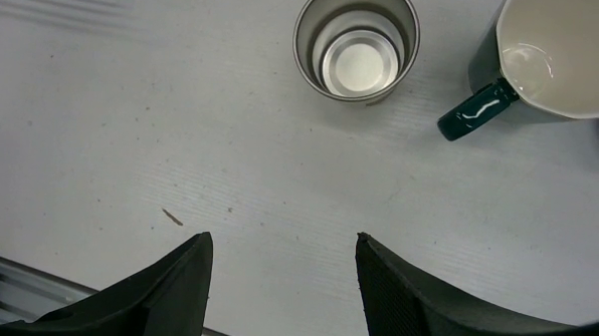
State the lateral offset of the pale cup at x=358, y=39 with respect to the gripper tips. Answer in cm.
right by 6 cm
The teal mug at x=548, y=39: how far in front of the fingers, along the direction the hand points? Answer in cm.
about 15 cm
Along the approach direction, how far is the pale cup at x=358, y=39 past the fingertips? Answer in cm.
about 21 cm
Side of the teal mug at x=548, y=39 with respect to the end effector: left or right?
right
